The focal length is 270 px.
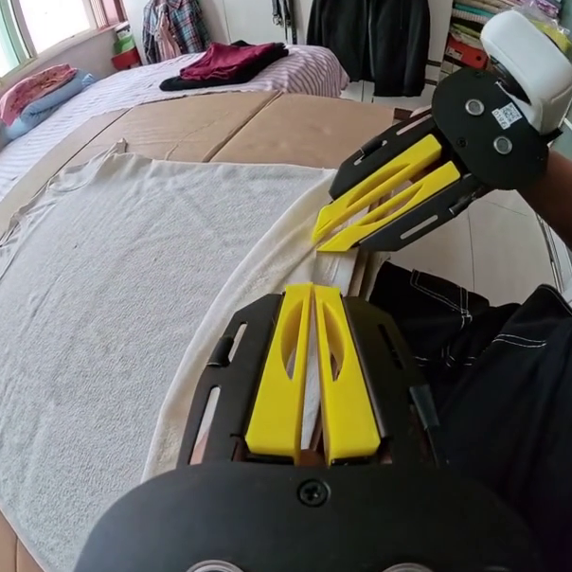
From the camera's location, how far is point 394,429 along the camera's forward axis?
0.202 feet

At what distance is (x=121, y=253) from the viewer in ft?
1.136

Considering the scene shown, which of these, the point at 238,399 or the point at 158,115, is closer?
the point at 238,399

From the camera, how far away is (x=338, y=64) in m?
1.065

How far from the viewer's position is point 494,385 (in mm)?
205

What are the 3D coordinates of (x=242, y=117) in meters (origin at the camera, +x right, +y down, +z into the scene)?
(-0.103, -0.381, 0.537)

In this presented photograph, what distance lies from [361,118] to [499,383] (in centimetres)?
53.9

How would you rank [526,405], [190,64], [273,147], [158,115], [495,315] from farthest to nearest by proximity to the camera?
1. [190,64]
2. [158,115]
3. [273,147]
4. [495,315]
5. [526,405]

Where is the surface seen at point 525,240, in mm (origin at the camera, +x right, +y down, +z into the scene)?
(1347, -266, 1121)

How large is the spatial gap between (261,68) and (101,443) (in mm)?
1150

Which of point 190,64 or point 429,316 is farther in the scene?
point 190,64

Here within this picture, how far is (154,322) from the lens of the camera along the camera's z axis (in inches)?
11.16

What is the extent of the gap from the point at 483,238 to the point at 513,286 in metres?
0.312

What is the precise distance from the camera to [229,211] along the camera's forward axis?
361 mm

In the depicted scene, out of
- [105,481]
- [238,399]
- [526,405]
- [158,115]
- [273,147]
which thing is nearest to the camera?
[238,399]

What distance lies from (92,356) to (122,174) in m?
0.372

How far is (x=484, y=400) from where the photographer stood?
20.3 cm

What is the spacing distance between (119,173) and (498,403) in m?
0.694

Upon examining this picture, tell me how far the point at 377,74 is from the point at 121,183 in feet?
6.279

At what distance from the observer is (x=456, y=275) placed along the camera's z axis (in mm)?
1069

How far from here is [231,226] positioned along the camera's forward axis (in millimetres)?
346

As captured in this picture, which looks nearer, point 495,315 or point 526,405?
point 526,405

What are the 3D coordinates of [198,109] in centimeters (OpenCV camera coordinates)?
(-24.3, -47.3, 61.1)
